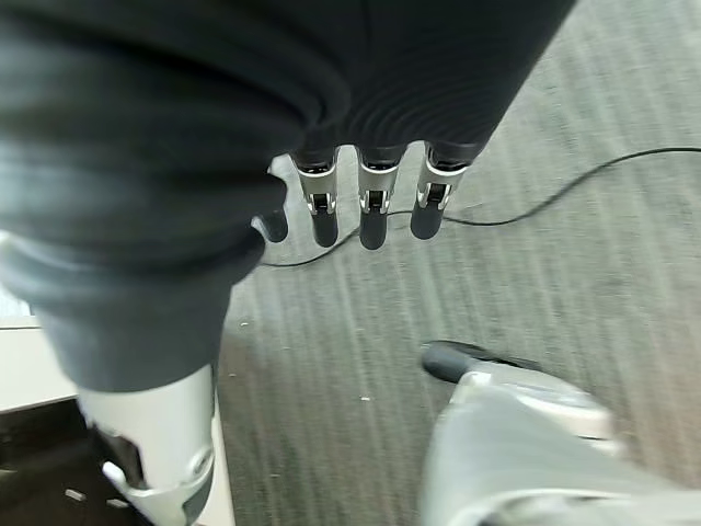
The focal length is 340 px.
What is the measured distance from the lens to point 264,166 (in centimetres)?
6.6

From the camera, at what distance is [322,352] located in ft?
2.265

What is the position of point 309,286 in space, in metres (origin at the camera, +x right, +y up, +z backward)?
(-0.050, -0.010, -0.699)

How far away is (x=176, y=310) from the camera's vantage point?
6.2cm

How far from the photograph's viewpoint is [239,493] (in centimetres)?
75.0

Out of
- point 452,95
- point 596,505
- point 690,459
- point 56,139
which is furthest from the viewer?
point 690,459

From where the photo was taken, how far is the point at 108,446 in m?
0.072

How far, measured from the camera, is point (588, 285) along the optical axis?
54.6cm

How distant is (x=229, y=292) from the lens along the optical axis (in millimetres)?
73

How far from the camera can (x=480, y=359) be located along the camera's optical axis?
57.1cm

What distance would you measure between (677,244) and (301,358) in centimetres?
64.4

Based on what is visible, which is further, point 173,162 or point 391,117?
point 391,117

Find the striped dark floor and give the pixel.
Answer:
(548, 296)

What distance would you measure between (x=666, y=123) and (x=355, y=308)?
1.858ft

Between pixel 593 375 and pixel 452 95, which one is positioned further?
pixel 593 375

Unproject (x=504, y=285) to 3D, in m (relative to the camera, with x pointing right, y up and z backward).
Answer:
(0.287, -0.006, -0.584)

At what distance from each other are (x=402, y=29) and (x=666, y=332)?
26.64 inches

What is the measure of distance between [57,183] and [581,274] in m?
0.660
